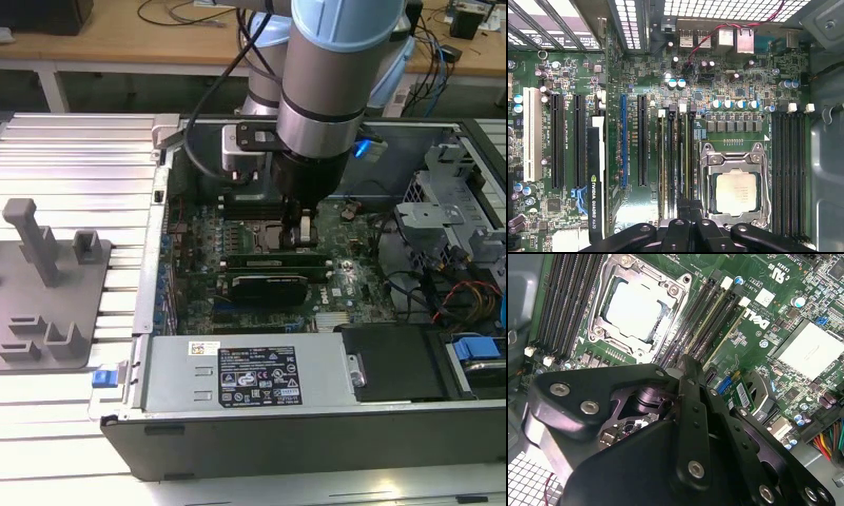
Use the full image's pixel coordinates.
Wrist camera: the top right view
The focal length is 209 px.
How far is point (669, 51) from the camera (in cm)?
21.3
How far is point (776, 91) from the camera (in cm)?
22.7
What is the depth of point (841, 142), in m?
0.201
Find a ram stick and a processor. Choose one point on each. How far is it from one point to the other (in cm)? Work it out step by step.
Ram stick: at (686, 158), depth ≈ 21.2 cm
Processor: at (735, 191), depth ≈ 21.4 cm
Difference across the image ≈ 6.2 cm
Depth difference = 21.4 - 21.2 = 0.2 cm
Total distance = sqrt(difference across the image^2 + depth difference^2) = sqrt(6.2^2 + 0.2^2) = 6.2 cm
